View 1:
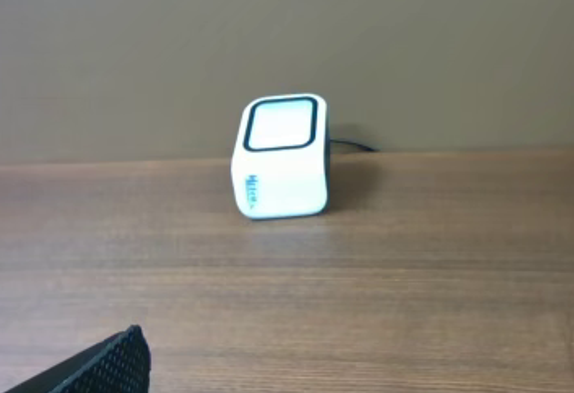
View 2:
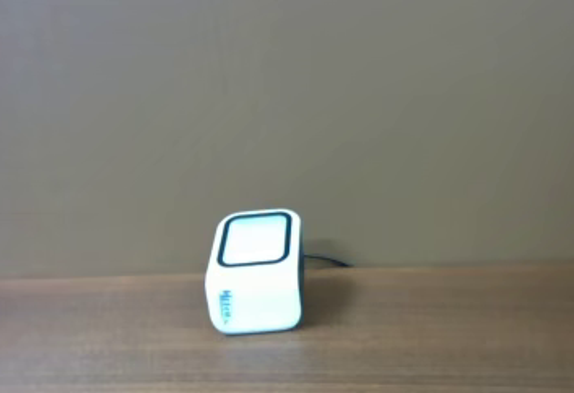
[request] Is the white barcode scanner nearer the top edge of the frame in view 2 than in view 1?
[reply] No.
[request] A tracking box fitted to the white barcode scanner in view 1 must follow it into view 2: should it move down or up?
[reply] Down.
